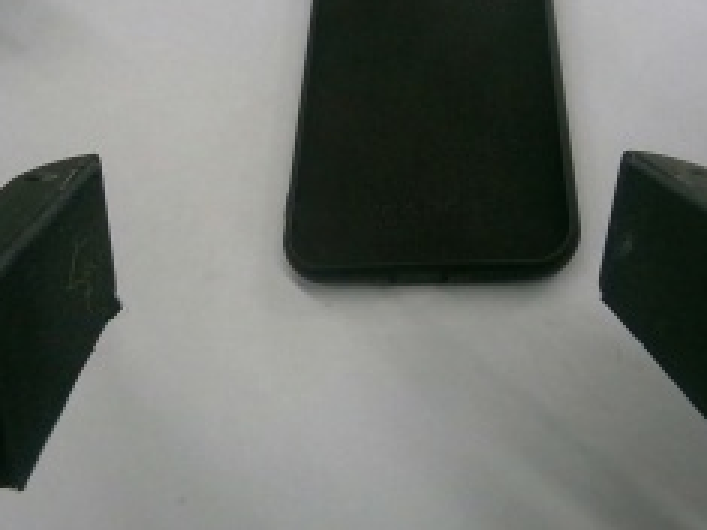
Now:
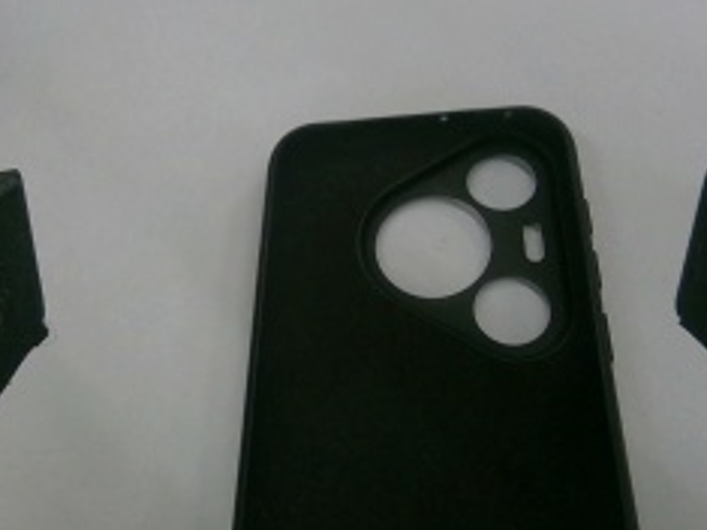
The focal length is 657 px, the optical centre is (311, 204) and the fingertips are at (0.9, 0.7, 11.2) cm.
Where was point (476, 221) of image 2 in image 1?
out of view
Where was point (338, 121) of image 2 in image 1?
out of view
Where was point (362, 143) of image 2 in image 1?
out of view
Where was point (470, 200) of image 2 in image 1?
out of view
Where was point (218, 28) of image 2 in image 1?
out of view
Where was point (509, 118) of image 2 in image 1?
out of view
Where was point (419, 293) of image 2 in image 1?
out of view
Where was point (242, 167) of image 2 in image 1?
out of view
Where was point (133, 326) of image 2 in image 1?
[231, 18]
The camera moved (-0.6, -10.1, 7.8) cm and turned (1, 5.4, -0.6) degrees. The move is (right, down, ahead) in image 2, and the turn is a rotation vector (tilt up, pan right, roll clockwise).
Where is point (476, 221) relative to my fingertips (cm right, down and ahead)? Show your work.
Match in image 1: out of view, so can't triangulate
Depth by eye: about 16.9 cm
Right of the camera = (x - centre x) * depth / focal length = (476 - 311) * 16.9 / 657 = 4.2 cm
Down from the camera = (y - centre y) * depth / focal length = (221 - 204) * 16.9 / 657 = 0.4 cm
Offset = (right, down, depth) - fingertips = (4.2, 0.4, 16.9) - (0.9, 0.7, 11.2) = (3.3, -0.3, 5.7) cm
Would closing now pinch that exact spot? no
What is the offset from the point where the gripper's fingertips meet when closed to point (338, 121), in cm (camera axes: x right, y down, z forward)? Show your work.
Match in image 1: out of view, so can't triangulate
Depth by eye: about 18.4 cm
Right of the camera = (x - centre x) * depth / focal length = (338 - 311) * 18.4 / 657 = 0.8 cm
Down from the camera = (y - centre y) * depth / focal length = (121 - 204) * 18.4 / 657 = -2.3 cm
Offset = (right, down, depth) - fingertips = (0.8, -2.3, 18.4) - (0.9, 0.7, 11.2) = (-0.1, -3.0, 7.2) cm
Would closing now pinch that exact spot? no
